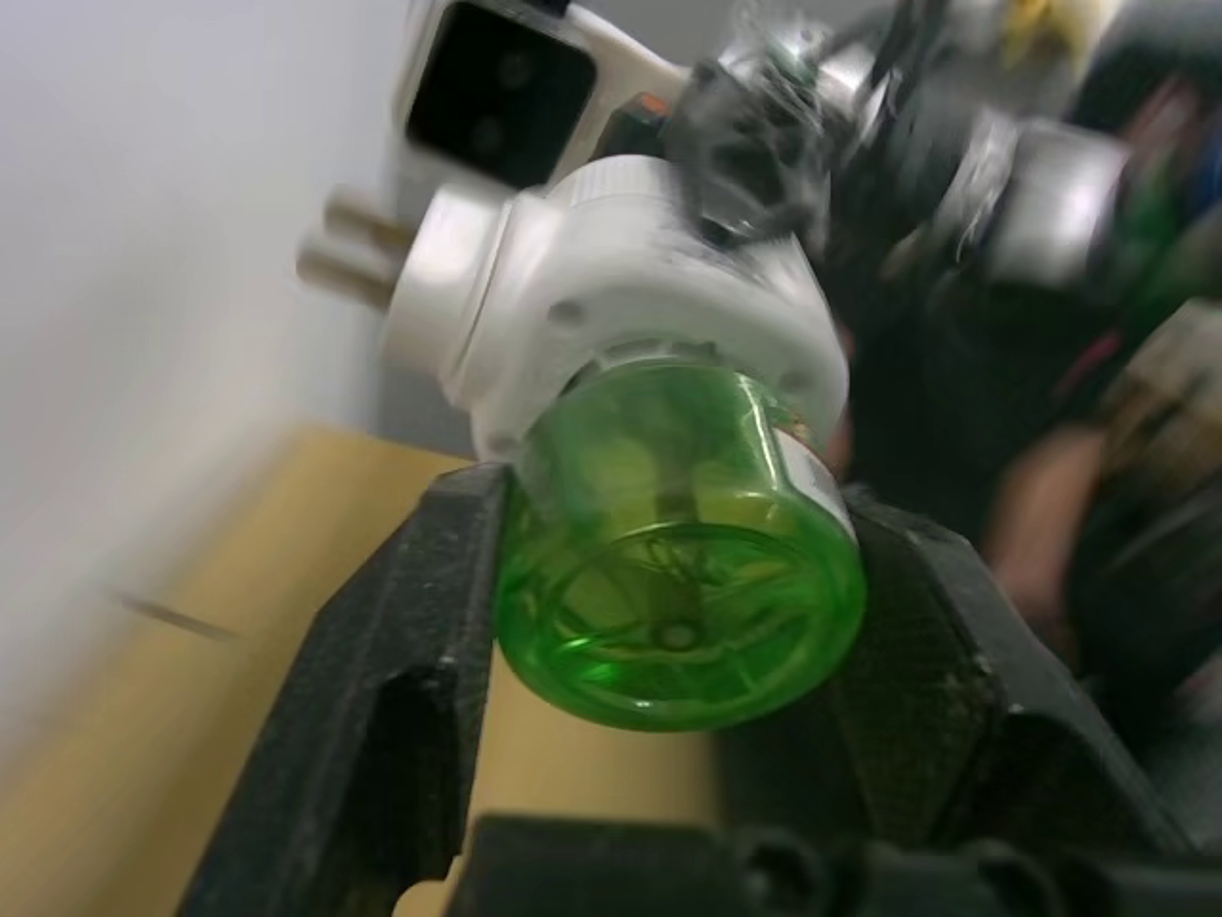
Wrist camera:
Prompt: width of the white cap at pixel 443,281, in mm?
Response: Approx. 12mm.

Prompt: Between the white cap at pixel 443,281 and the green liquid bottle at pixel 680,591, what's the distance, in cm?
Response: Approx. 5.7cm.

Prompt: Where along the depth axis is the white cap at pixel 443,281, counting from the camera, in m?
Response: Approx. 0.110m.

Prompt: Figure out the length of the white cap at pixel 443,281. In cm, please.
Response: Approx. 2.9cm.

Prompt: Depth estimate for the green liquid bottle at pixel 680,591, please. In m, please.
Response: Approx. 0.085m.

